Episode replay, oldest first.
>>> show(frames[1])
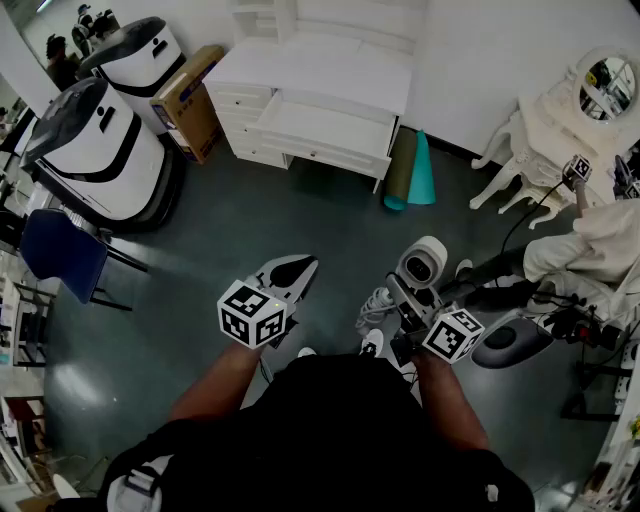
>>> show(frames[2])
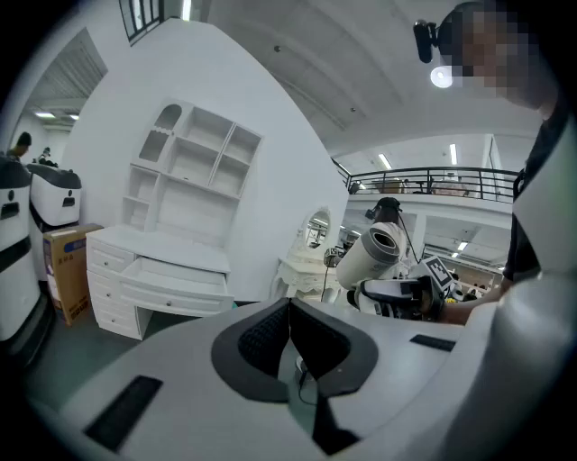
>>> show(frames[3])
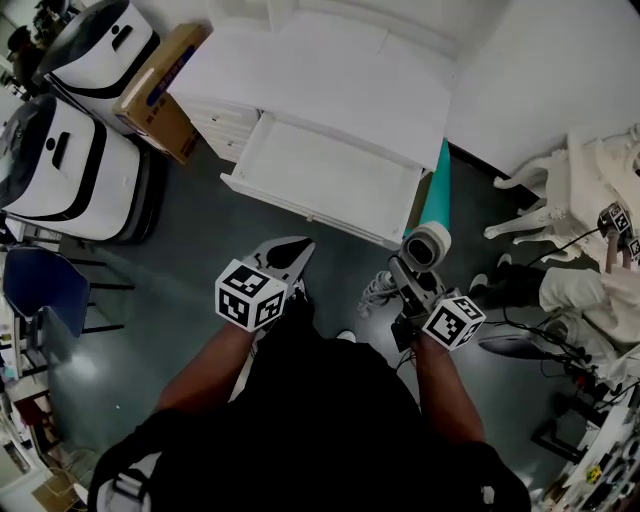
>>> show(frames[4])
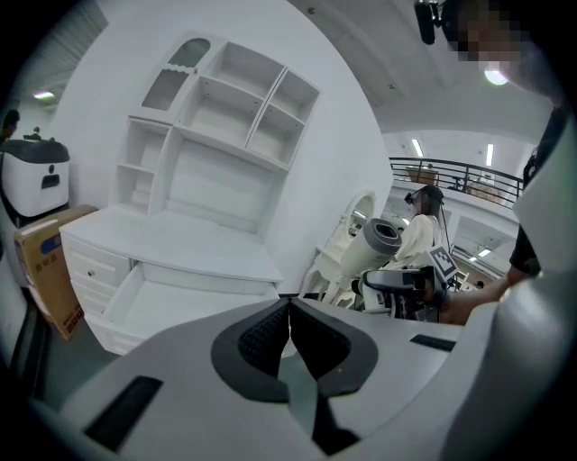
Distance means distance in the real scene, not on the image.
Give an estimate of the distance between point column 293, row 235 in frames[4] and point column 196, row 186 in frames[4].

Close to 0.87 m.

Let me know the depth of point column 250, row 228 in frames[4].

Estimated at 1.05 m.

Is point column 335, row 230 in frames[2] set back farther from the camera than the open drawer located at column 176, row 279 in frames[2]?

yes

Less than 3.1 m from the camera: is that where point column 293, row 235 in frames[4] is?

yes

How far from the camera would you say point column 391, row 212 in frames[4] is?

Approximately 4.09 m.

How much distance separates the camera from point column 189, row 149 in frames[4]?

About 0.70 m.

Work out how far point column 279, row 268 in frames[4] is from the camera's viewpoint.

Looks like 1.32 m.

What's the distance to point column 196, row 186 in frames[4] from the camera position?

Point column 196, row 186 in frames[4] sits about 0.80 m away.

